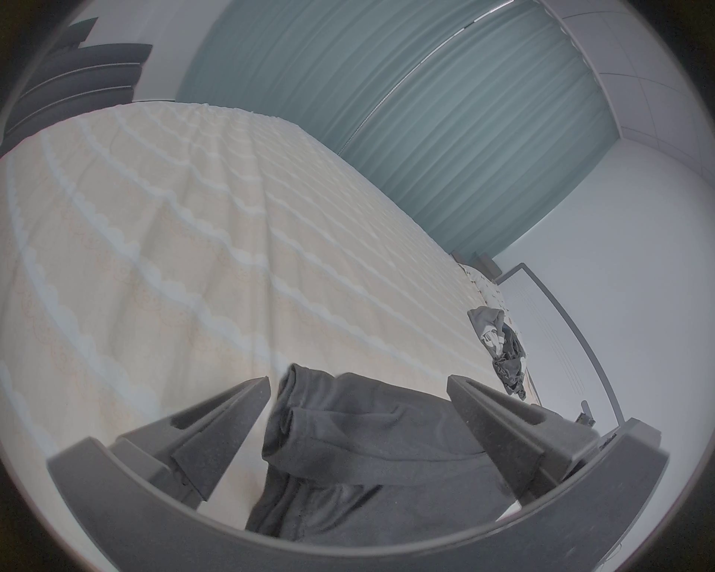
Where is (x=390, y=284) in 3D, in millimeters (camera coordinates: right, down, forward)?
(68, -4, 370)

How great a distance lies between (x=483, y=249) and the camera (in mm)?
1723

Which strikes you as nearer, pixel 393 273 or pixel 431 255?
pixel 393 273

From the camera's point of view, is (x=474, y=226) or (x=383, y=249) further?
(x=474, y=226)

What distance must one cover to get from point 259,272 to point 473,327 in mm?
718

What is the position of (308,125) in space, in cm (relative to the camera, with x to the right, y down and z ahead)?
(-34.6, -120.3, 115.9)

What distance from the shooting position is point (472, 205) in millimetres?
1456

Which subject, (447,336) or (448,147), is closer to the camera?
(447,336)

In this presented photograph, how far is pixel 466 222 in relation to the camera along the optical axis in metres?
1.56

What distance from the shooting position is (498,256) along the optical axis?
1.75 metres

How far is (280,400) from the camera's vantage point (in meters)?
0.12

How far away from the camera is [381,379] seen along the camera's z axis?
8.22 inches

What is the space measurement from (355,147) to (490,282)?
149.3cm

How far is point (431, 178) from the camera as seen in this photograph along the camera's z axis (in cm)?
136.0

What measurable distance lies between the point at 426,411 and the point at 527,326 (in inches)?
59.75

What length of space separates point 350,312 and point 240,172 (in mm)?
289

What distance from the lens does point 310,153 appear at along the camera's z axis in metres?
0.63

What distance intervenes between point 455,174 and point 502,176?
0.44 meters

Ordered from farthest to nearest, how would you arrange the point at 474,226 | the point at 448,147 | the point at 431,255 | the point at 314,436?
the point at 474,226, the point at 448,147, the point at 431,255, the point at 314,436

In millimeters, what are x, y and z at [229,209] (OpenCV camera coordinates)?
(-153, -95, 202)

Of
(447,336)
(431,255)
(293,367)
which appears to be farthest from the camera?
(431,255)

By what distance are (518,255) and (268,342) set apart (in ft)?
7.26

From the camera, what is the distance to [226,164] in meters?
0.25
